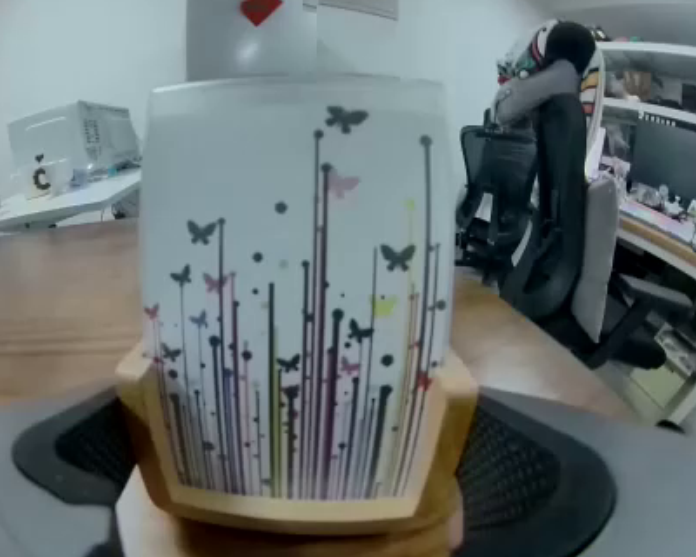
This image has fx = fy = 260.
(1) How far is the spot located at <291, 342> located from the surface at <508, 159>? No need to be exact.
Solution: 174cm
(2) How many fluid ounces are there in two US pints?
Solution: Two US pints are equal to 32 US fluid ounces.
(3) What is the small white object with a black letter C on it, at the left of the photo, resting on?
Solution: A white table or desk
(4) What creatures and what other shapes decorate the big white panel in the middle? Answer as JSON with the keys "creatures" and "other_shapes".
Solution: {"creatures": "butterflies", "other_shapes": ["vertical lines", "dots"]}
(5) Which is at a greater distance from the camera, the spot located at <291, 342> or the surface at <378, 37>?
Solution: The surface at <378, 37>
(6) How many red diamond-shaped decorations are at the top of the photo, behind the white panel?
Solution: One
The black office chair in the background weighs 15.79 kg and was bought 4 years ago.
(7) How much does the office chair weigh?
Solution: 15.79 kg
